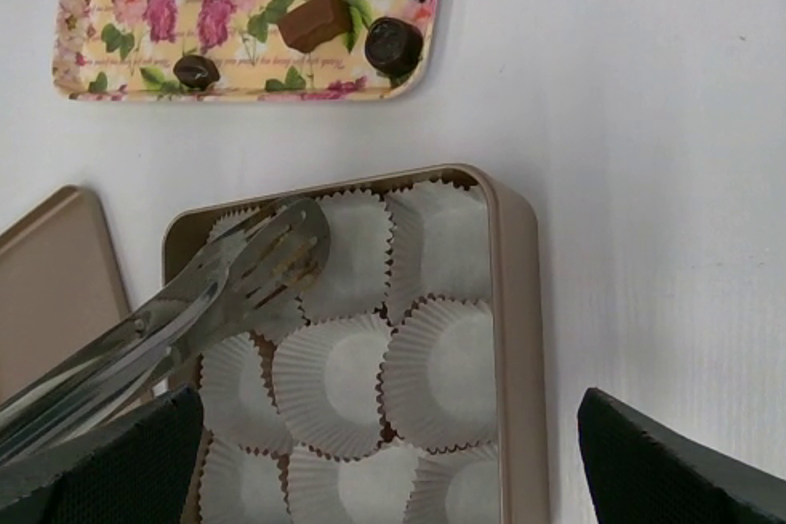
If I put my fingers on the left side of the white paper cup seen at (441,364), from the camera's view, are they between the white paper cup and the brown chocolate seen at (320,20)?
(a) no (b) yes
b
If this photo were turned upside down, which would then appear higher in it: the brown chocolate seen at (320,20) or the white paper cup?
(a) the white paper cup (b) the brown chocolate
a
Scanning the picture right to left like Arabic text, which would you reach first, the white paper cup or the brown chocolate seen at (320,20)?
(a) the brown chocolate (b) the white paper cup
b
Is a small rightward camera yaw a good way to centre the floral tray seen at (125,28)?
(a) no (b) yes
a
